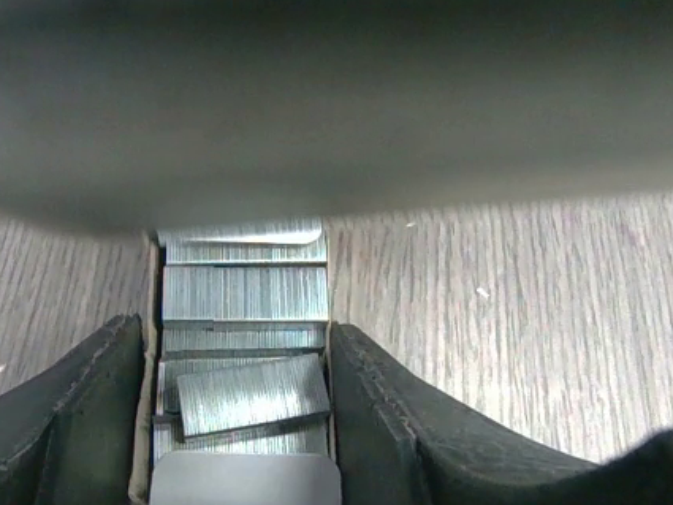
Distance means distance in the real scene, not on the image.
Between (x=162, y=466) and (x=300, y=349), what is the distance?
0.120 ft

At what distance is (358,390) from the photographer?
0.11 m

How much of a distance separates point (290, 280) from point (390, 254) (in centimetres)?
3.1

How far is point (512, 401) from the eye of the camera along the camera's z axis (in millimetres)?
156

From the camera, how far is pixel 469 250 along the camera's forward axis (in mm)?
171

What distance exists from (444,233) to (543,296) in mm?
27

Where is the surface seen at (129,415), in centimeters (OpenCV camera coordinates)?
(-3.9, 3.1, 12.5)

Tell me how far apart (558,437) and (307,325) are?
0.196ft

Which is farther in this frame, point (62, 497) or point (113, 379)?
point (113, 379)

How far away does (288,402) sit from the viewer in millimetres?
134

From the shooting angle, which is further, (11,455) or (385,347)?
(385,347)

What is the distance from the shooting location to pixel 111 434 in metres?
0.11

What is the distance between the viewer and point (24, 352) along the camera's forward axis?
0.14 m

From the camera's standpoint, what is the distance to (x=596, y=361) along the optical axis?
0.537ft

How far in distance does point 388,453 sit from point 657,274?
0.12 m

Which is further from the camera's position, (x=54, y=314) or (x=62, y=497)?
(x=54, y=314)

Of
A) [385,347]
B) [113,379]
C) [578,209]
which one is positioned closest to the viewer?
[113,379]

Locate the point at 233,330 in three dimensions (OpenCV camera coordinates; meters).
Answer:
(-0.022, 0.016, 0.142)

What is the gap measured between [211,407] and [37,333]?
46 mm

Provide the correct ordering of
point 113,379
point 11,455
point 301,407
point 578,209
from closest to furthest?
point 11,455 < point 113,379 < point 301,407 < point 578,209

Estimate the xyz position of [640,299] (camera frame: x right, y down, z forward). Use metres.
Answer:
(0.071, 0.011, 0.173)

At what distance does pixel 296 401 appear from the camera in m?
0.14

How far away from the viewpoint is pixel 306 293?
0.480ft
